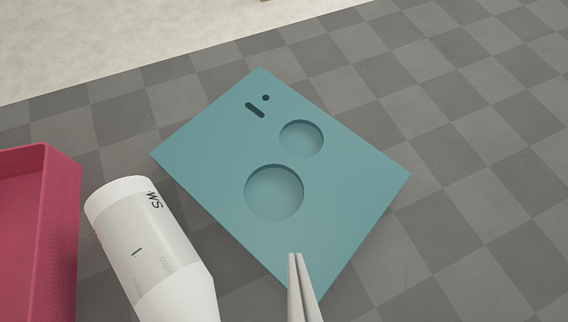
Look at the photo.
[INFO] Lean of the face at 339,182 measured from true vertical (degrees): 90 deg
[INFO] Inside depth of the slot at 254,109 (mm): 10 millimetres
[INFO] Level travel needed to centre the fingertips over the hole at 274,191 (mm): 57 millimetres
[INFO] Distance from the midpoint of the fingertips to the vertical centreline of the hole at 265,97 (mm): 144 millimetres
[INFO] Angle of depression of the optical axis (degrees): 64 deg
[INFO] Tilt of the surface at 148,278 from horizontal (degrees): 7 deg
